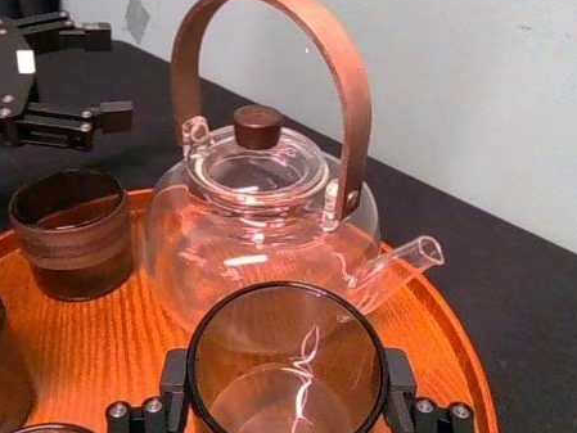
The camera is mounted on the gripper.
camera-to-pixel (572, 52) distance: 338 mm
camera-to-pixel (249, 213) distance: 259 mm
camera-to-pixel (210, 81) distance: 654 mm
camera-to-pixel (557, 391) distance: 282 mm
